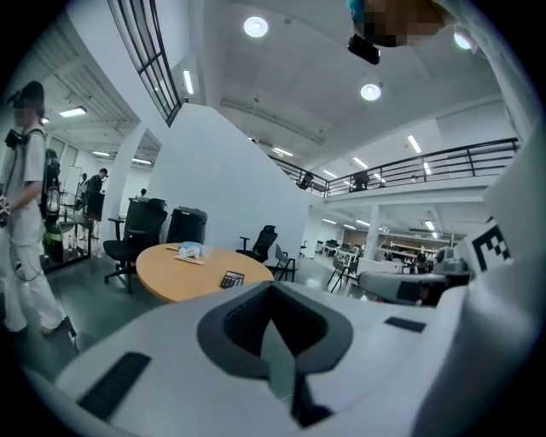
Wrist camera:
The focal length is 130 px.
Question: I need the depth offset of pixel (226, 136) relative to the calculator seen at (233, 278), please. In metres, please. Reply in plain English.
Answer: Along the optical axis, pixel (226, 136) lies beyond the calculator seen at (233, 278) by 1.78 m.

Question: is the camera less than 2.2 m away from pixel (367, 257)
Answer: No.

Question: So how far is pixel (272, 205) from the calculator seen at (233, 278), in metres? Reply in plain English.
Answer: The distance separating pixel (272, 205) and the calculator seen at (233, 278) is roughly 2.38 m.

